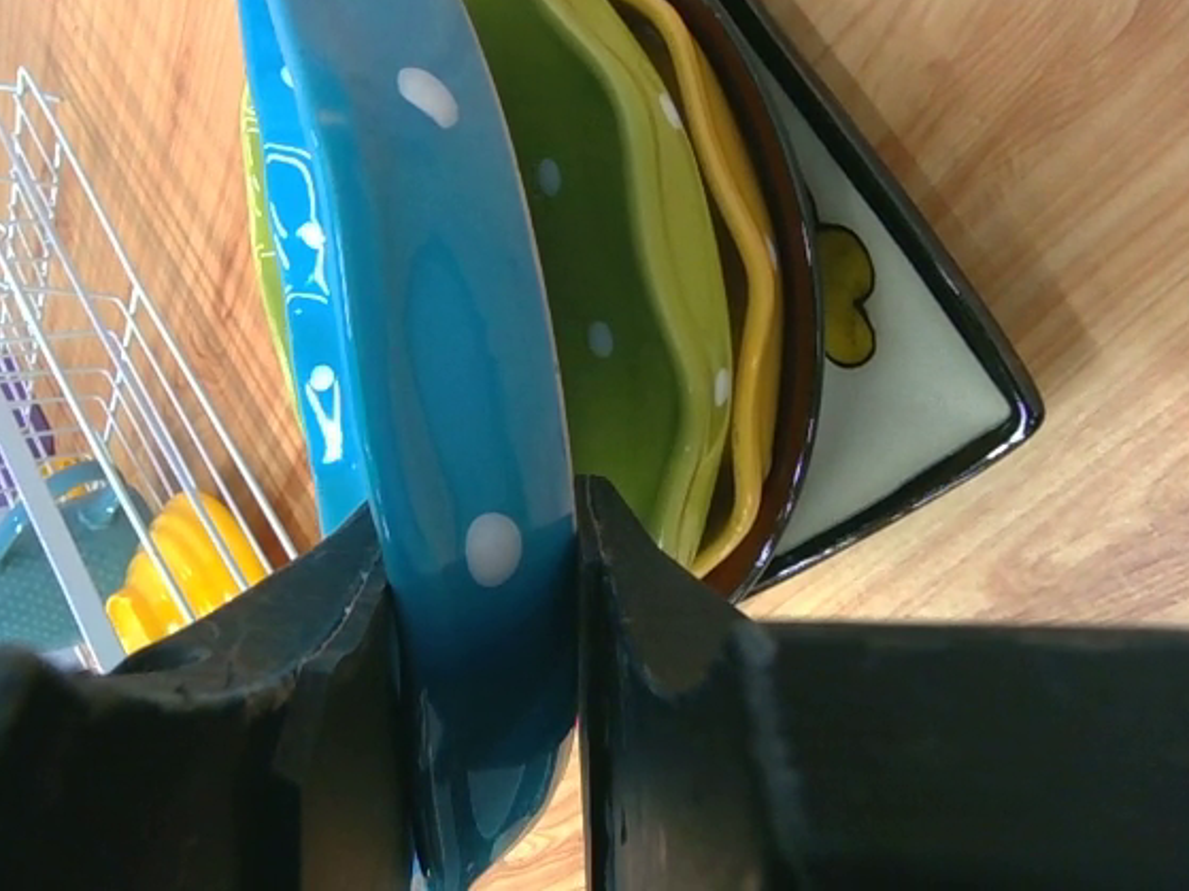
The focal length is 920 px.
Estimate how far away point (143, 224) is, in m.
0.500
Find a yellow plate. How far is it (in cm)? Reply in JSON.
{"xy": [730, 179], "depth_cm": 16.7}
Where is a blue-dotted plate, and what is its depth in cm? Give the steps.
Pixel: (449, 392)
Edges: (343, 379), (552, 339)
Size in pixels = √((552 − 343)² + (379 − 339)²) = 213 px
Actual size ≈ 2.5 cm
Depth = focal length × actual size / size in pixels = 920 × 2.5 / 213 = 10.8 cm
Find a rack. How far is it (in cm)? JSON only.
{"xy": [30, 375], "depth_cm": 70.8}
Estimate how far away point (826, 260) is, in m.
0.197
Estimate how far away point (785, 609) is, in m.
0.249
